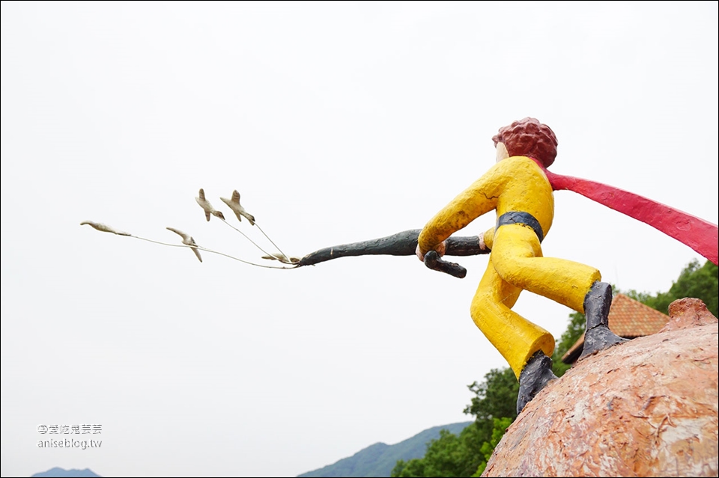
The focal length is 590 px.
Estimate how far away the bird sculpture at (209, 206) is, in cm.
369.5
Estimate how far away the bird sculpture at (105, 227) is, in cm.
354.2
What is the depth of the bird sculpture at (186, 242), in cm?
374.7
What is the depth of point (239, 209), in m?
3.637
